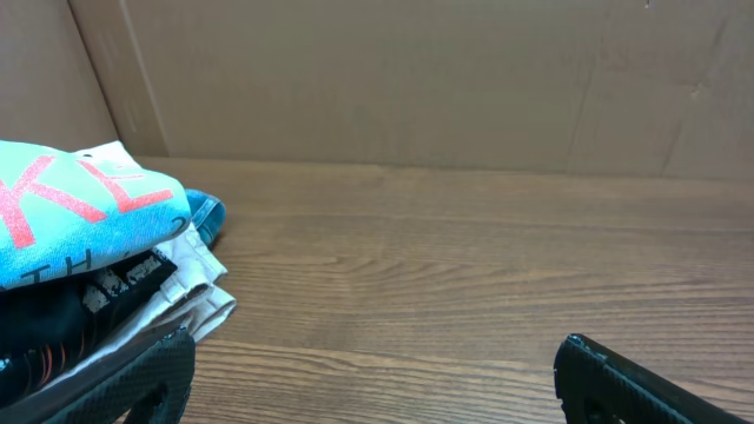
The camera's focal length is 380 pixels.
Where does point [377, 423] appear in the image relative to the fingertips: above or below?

Below.

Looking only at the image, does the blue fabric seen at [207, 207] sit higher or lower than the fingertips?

Higher.

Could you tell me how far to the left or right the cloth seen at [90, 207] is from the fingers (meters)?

0.150m left.

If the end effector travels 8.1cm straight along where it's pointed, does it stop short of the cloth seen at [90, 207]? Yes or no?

Yes.

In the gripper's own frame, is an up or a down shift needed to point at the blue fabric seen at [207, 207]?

Down.

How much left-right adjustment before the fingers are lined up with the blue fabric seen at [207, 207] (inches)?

7.1in left.

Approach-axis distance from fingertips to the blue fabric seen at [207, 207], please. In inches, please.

11.5in.

